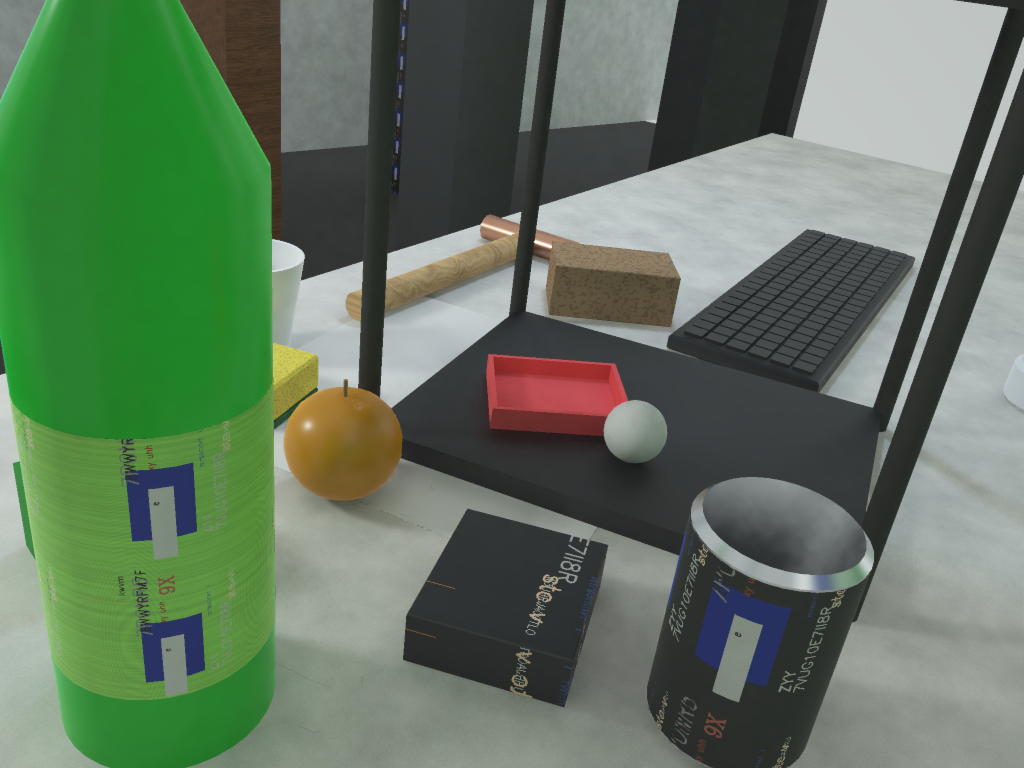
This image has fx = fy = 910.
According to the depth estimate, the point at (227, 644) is 13.8 inches from the camera.
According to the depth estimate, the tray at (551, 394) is 25.4 inches from the camera.
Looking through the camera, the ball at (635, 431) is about 22.0 inches away.
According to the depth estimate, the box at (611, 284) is 31.8 inches from the camera.
